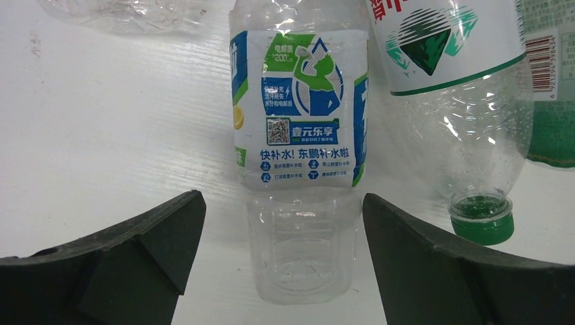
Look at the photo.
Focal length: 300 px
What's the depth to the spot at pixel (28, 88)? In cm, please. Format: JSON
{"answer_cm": 18.3}
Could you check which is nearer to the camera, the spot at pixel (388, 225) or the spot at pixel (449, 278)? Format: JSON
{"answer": "spot at pixel (449, 278)"}
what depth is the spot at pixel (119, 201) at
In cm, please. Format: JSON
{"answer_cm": 20.6}
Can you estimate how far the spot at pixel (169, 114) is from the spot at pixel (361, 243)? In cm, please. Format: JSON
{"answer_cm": 16.2}
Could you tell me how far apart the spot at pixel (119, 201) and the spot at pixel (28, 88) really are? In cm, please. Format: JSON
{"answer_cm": 8.9}
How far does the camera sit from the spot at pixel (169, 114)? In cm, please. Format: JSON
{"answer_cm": 18.9}
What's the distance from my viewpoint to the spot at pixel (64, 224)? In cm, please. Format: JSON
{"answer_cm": 21.0}
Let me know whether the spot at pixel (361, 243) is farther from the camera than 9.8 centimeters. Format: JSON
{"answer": true}
